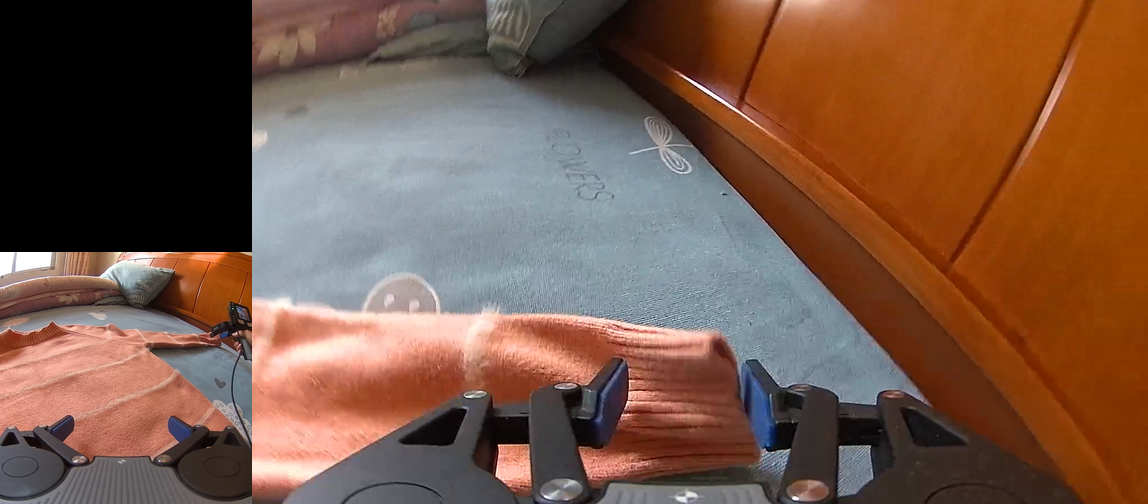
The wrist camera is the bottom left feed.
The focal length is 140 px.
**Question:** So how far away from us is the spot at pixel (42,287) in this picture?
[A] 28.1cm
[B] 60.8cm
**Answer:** [B]

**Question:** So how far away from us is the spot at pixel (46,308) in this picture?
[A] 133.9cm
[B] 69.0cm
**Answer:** [B]

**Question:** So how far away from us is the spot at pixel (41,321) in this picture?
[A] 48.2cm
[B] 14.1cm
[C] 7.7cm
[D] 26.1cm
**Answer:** [A]

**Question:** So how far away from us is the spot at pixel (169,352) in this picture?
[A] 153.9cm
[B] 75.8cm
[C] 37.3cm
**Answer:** [C]

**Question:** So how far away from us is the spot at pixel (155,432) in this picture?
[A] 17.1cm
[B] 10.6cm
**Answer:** [A]

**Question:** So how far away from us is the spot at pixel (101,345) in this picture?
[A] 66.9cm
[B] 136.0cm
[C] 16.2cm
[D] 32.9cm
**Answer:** [D]

